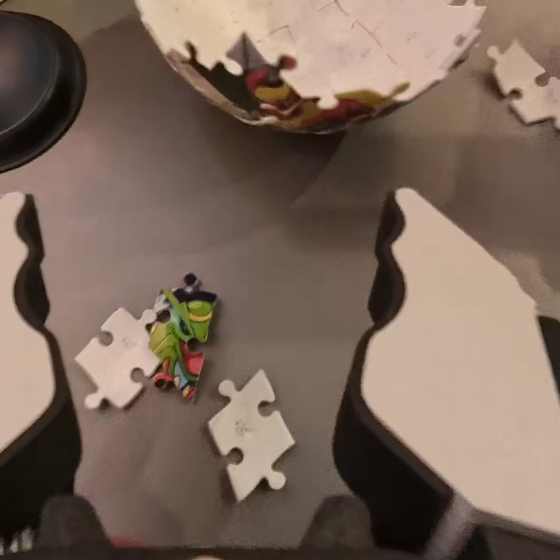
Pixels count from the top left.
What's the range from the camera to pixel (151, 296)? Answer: Depth: 20.5 centimeters.
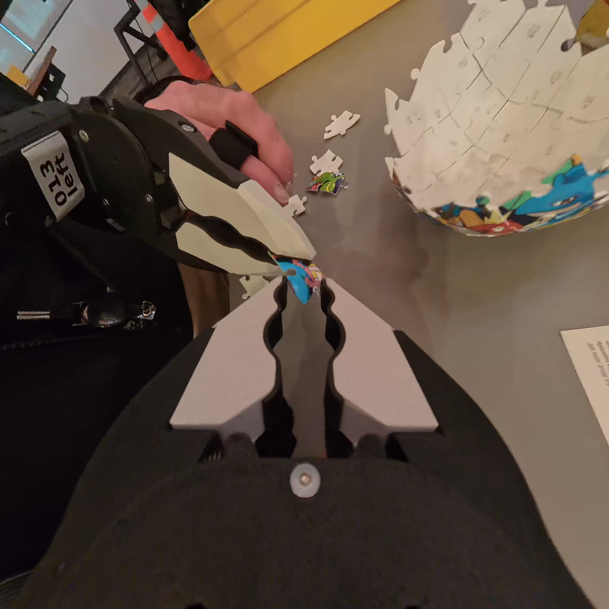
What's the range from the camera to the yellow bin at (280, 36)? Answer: Depth: 32.1 centimeters.
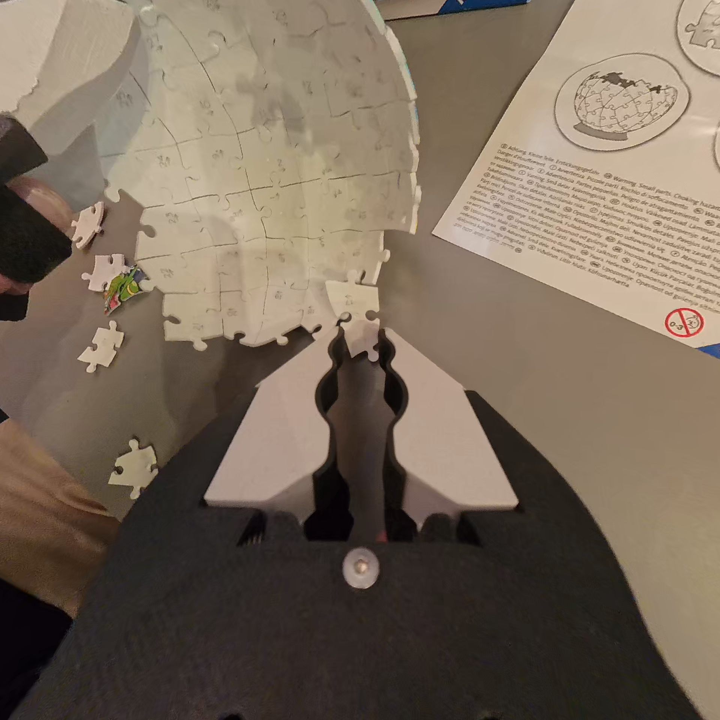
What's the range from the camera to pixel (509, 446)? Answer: Depth: 7.6 centimeters.
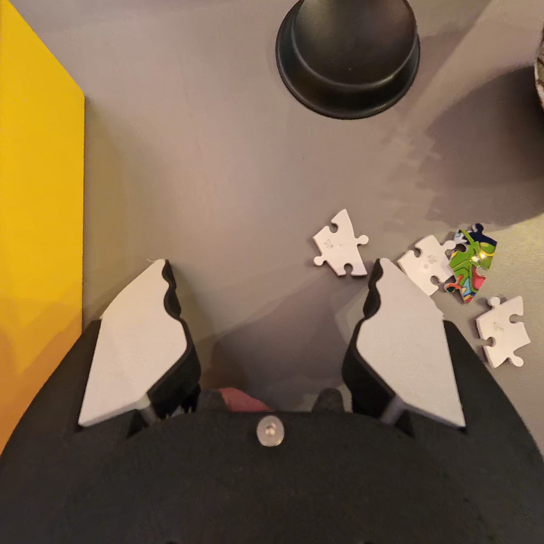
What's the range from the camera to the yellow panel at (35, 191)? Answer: Depth: 10.8 centimeters.
